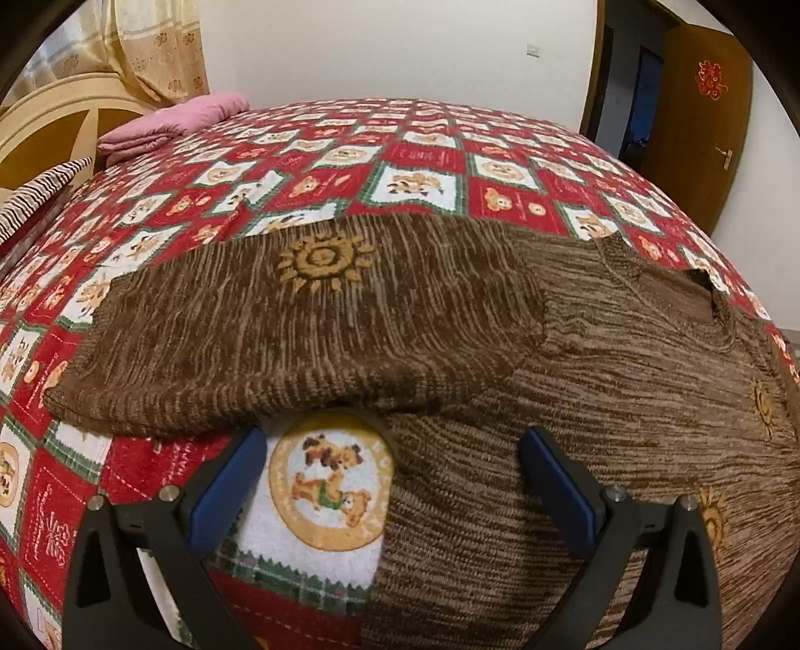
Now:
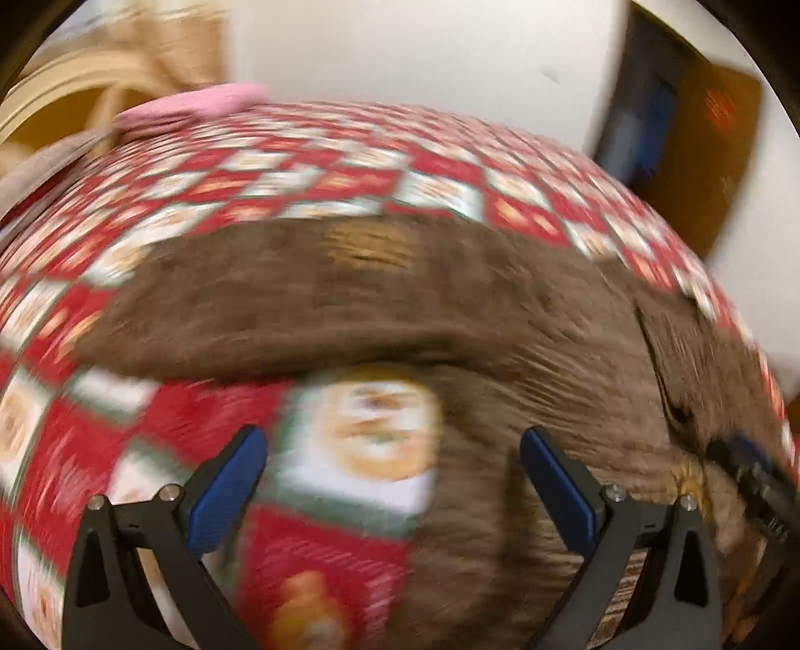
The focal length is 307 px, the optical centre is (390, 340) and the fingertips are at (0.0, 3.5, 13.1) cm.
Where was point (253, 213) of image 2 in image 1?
[216, 233]
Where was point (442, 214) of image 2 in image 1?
[413, 211]
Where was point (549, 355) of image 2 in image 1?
[542, 379]
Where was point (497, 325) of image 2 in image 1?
[476, 346]
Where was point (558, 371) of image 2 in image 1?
[554, 403]
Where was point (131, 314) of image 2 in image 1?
[97, 359]
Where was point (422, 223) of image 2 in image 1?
[389, 225]
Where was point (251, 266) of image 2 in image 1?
[208, 297]
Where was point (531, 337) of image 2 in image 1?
[518, 357]
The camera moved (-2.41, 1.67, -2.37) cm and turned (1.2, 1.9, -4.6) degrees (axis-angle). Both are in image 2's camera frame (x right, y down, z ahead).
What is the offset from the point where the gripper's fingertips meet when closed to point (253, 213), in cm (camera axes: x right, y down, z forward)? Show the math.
Same point in image 1: (216, 233)
Lens distortion: too large to triangulate
Depth ~ 24.0 cm
Right of the camera ~ -12.4 cm
Down from the camera ~ -11.4 cm
Offset = (right, down, depth) - fingertips = (-12.4, -11.4, 24.0) - (0.0, 3.5, 13.1) = (-12.4, -14.9, 10.9) cm
Between the fingers? no
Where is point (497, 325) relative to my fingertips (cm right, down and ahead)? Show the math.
Same point in image 1: (476, 346)
Lens distortion: small
Without the rotation = (476, 346) rotated by (-1.2, -1.9, 4.6) degrees = (464, 359)
Parallax in y = 359 - 325 = 34 px
Pixels from centre = 359 - 340 = 19 px
Depth = (focal length * move down - pixels from centre * move ahead) / parallax = (307 * 1.67 - 19 * (-2.37)) / 34 = (512.69 - (-45.03)) / 34 = 557.72 / 34 = 16.4 cm
Right of the camera ~ 6.0 cm
Down from the camera ~ -0.8 cm
Offset = (right, down, depth) - fingertips = (6.0, -0.8, 16.4) - (0.0, 3.5, 13.1) = (6.0, -4.3, 3.3) cm
Between the fingers? no
